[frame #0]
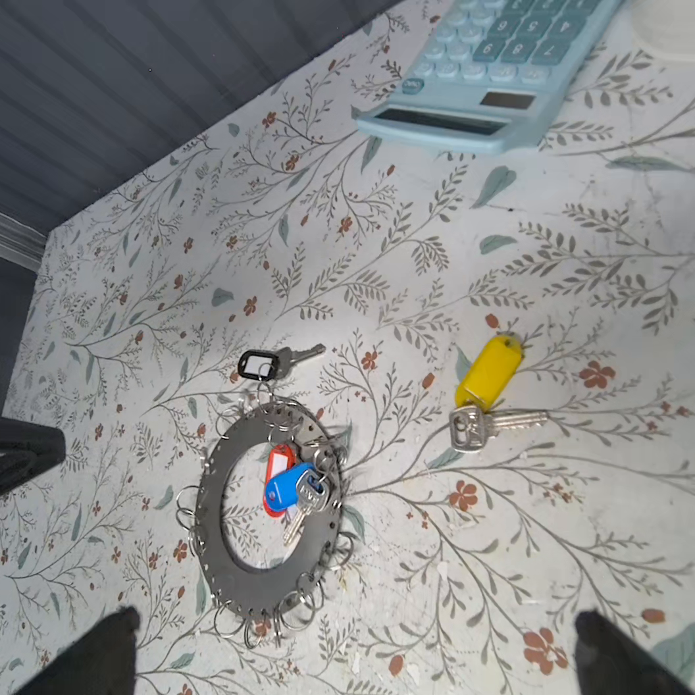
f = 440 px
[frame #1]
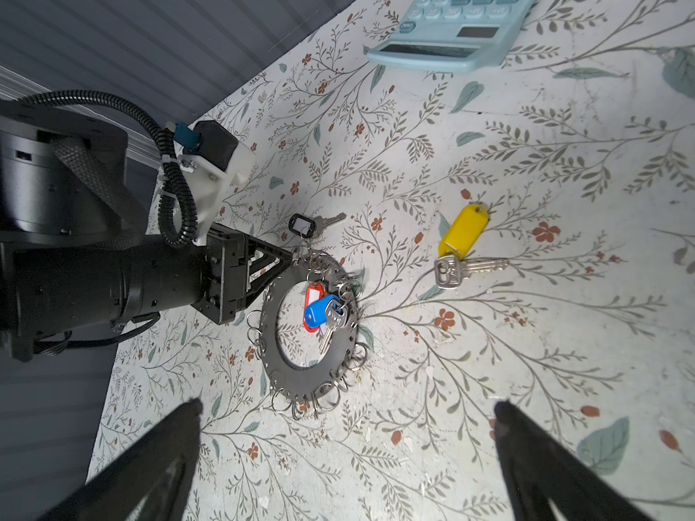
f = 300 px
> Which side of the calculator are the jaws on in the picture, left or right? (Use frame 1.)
left
